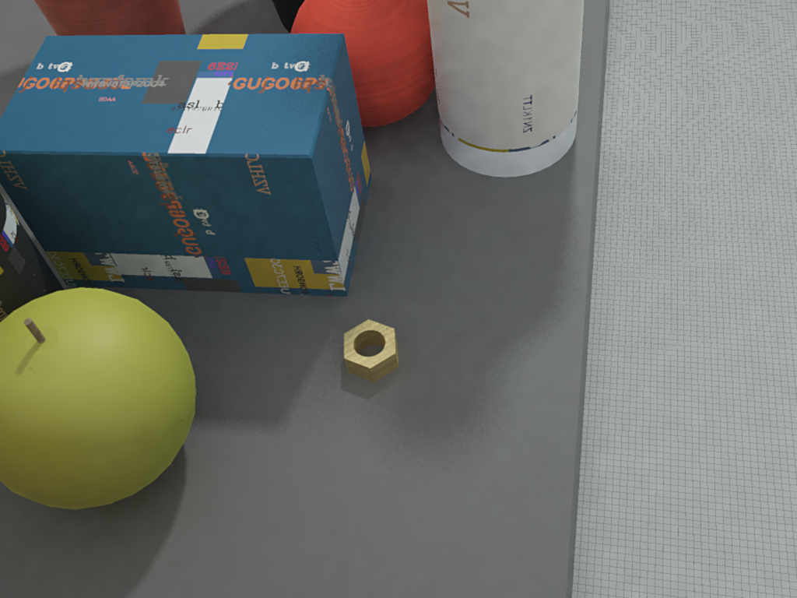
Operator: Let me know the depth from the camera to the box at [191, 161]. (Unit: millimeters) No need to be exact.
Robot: The depth is 319 mm.
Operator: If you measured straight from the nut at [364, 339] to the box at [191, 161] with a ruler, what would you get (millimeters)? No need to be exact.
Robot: Straight line: 93 mm.
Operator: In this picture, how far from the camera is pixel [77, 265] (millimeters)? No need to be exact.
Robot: Somewhere near 379 mm.
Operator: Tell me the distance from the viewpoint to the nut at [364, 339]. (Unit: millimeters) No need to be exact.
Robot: About 353 mm.
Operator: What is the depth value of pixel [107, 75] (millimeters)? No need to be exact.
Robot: Around 347 mm.
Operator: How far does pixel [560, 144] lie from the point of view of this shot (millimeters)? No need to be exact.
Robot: It's 398 mm away.
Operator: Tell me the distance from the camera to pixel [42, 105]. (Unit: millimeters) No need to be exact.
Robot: The depth is 341 mm.
